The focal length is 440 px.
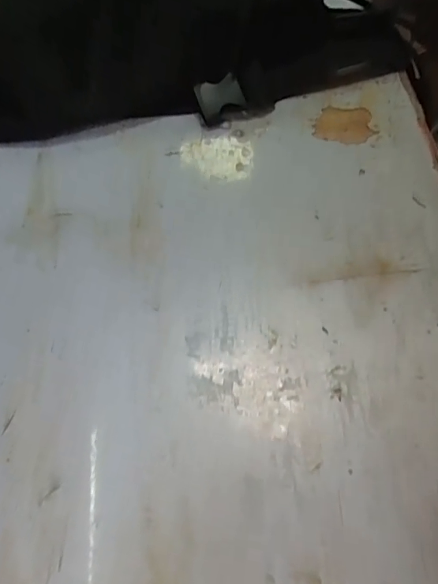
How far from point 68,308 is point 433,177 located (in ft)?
0.802

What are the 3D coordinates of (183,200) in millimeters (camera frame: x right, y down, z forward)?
(-24, -60, 289)

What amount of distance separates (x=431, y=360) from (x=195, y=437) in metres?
0.128

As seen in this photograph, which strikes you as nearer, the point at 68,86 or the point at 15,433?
the point at 15,433

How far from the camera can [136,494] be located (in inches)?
8.11

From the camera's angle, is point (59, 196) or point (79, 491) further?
point (59, 196)

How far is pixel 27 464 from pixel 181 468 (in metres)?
0.077

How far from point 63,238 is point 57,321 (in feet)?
0.193

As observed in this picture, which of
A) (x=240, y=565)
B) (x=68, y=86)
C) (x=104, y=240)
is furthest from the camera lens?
(x=68, y=86)

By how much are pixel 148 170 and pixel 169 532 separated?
0.721 ft

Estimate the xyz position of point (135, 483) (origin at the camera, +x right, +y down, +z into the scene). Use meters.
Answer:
(-0.040, 0.091, 0.208)

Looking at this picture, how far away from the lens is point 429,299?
0.823ft

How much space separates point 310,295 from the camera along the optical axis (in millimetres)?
253

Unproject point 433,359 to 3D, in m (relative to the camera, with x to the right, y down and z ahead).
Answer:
(0.111, 0.035, 0.236)

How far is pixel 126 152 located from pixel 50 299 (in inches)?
4.71

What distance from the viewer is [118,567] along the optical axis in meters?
0.192

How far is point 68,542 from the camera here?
0.648 ft

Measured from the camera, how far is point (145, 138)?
0.315 m

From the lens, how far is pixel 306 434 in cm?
21.9

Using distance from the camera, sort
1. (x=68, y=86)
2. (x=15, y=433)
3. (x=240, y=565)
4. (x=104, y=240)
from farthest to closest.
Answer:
1. (x=68, y=86)
2. (x=104, y=240)
3. (x=15, y=433)
4. (x=240, y=565)

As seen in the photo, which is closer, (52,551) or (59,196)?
(52,551)

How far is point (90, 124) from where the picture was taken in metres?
0.324

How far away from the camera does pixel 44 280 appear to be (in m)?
0.265
